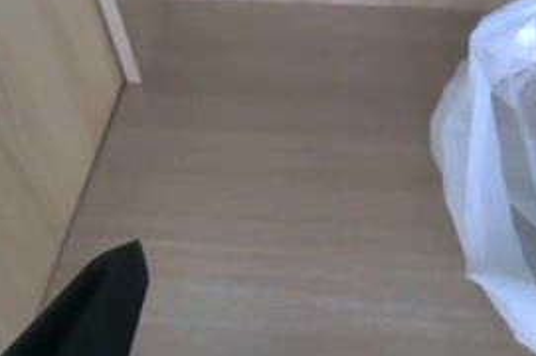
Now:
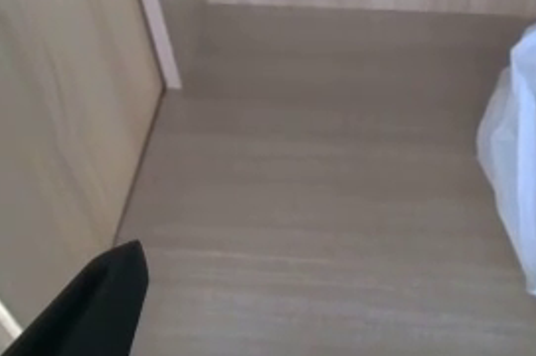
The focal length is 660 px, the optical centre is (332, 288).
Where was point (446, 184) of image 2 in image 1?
[398, 175]
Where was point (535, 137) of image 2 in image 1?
[478, 127]
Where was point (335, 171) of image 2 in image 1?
[289, 162]
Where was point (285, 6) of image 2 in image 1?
[248, 1]
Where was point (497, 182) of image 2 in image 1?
[444, 172]
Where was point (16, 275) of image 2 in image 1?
out of view
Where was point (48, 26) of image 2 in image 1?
out of view
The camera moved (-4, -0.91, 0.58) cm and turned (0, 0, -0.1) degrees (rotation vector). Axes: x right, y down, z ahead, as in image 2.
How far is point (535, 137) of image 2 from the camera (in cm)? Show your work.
Match in image 1: (478, 127)
Lens distortion: small
With the camera's turn undone = (478, 127) rotated by (0, 0, 0.1) degrees = (478, 127)
Shift in x = 478 − 535 = -57 px
Pixels from centre = 478 − 332 = 146 px
Depth = (focal length × move right − pixels from centre × move ahead) / shift = (660 × (-4) − 146 × 0.58) / (-57) = (-2640 − 84.68) / (-57) = -2724.68 / (-57) = 47.8 cm
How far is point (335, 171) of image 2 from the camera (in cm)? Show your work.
Match in image 1: (289, 162)
Lens distortion: small
With the camera's turn undone = (289, 162) rotated by (0, 0, 0.1) degrees = (289, 162)
Shift in x = 289 − 335 = -46 px
Pixels from centre = 289 − 332 = -43 px
Depth = (focal length × move right − pixels from centre × move ahead) / shift = (660 × (-4) − (-43) × 0.58) / (-46) = (-2640 − (-24.94)) / (-46) = -2615.06 / (-46) = 56.8 cm
